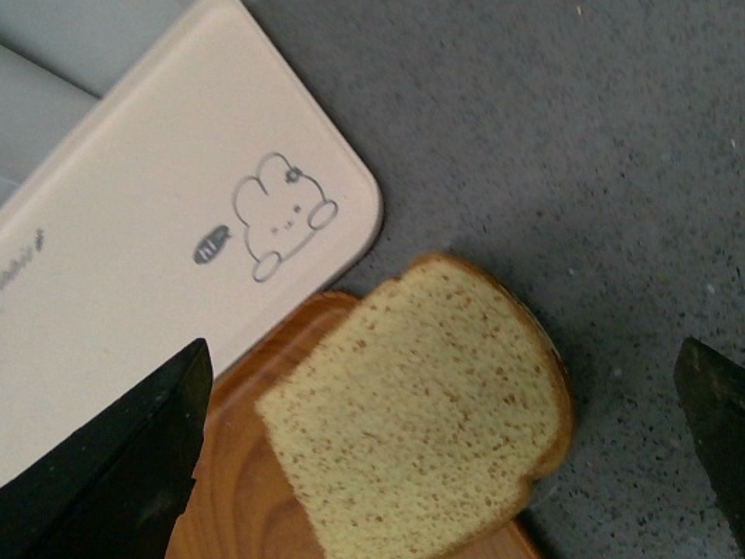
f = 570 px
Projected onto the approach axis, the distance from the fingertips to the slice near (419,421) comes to 0.087 m.
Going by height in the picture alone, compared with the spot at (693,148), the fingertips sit lower.
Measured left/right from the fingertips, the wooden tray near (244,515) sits 0.082 m to the left.
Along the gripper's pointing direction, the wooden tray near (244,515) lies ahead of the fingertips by 0.102 m.
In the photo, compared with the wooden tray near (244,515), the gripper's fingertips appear higher.
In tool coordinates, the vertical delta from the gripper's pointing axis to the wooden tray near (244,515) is 0.209 m down.
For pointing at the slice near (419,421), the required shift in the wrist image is down.
